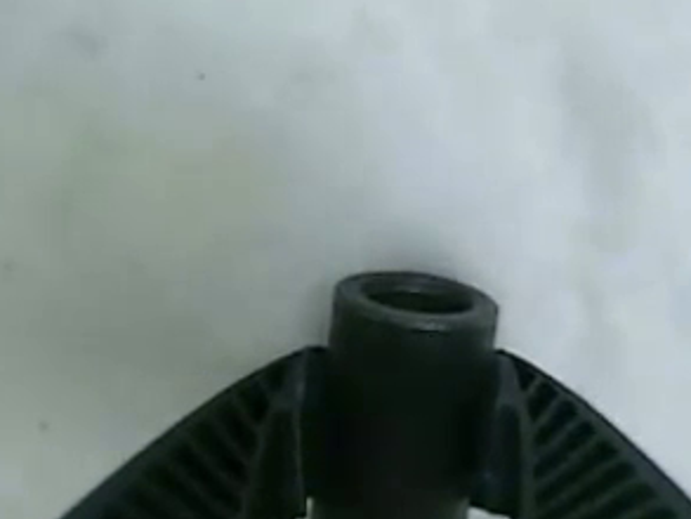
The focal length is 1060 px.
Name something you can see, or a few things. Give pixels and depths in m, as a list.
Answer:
- sleeve (397, 484): 0.119 m

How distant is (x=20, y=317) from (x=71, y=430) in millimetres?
16

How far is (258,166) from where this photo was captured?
0.115 metres

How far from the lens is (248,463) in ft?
0.355

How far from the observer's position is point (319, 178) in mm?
115

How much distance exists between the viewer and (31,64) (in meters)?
0.113

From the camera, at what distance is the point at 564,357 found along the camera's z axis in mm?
122

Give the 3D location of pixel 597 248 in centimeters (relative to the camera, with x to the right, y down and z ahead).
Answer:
(2.8, -0.1, 11.5)

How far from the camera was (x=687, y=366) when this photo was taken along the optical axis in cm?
12.0

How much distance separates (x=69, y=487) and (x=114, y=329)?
0.081 ft

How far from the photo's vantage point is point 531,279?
118 mm

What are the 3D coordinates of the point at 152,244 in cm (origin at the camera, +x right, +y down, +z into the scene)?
(-2.2, -0.2, 12.1)

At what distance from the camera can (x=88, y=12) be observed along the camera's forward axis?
0.110 m

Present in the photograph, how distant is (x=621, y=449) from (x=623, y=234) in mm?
24

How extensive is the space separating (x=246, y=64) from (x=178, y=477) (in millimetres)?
42
